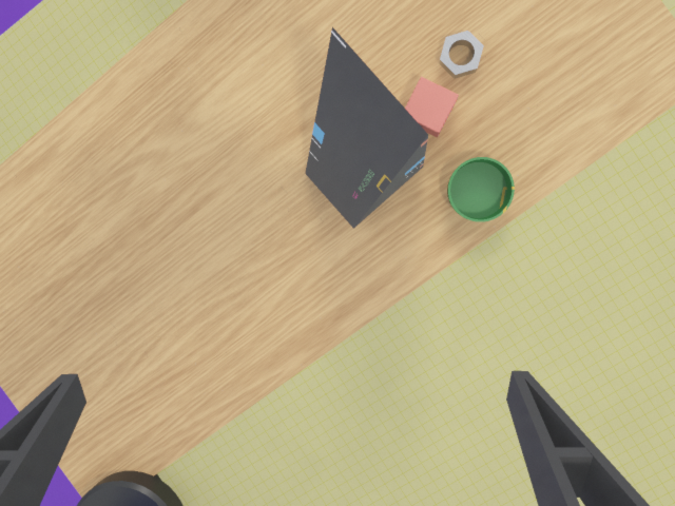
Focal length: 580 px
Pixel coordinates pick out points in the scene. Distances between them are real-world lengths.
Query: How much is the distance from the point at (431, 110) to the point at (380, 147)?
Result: ~132 mm
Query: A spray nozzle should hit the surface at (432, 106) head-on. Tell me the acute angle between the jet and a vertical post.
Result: ~0 deg
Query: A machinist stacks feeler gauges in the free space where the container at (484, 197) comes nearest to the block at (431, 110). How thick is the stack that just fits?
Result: ~25 mm
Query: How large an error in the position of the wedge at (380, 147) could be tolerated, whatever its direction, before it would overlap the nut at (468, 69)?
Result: ~55 mm
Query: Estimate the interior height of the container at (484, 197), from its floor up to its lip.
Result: ~19 mm
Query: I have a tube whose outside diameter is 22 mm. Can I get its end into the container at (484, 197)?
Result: Yes
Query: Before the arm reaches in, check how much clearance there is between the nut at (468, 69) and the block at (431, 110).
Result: ~13 mm
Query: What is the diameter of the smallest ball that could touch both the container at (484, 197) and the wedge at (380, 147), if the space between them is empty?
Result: ~20 mm
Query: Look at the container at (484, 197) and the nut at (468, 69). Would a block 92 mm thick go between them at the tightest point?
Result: No
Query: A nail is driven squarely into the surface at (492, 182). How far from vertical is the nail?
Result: ~0 deg
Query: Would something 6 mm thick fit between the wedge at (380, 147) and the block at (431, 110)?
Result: Yes
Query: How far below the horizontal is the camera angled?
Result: ~81 deg
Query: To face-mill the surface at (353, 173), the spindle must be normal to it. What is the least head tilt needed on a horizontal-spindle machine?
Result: ~18 deg
